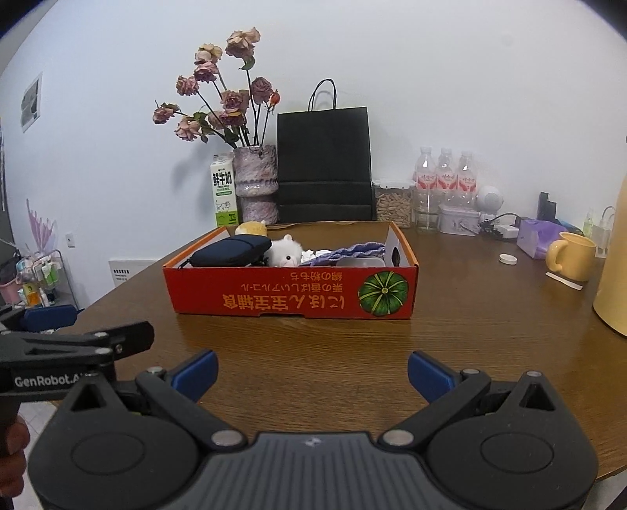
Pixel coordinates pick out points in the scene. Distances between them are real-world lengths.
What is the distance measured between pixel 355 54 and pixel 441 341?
82.6cm

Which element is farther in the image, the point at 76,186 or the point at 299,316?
the point at 76,186

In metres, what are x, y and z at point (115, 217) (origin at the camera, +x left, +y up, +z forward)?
(0.924, 0.306, 1.096)

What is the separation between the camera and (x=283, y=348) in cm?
31.5

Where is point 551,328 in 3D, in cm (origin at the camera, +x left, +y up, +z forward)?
(-32.2, -6.1, 29.6)

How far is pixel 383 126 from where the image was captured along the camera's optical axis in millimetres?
748

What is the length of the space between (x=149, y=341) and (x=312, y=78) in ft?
2.85

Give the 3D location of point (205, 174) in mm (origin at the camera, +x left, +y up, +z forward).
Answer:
(388, 386, 932)

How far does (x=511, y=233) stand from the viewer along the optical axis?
2.152 feet

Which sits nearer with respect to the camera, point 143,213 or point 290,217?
point 290,217

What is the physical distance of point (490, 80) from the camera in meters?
0.59

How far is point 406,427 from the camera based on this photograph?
60mm

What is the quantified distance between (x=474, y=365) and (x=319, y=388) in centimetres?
16.2

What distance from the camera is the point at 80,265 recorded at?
50.88 inches

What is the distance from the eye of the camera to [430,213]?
0.69 m

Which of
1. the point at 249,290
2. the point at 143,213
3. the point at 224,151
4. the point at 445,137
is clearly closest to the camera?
the point at 249,290

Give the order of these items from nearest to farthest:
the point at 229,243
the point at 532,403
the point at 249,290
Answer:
the point at 532,403, the point at 249,290, the point at 229,243

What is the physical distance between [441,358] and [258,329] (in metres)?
0.21

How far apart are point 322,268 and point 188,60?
1.01m

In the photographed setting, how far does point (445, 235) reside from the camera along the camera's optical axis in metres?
0.68

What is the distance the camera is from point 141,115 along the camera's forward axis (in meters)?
0.87

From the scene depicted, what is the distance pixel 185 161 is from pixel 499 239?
3.441ft

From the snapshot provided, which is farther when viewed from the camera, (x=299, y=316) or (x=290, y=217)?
(x=290, y=217)
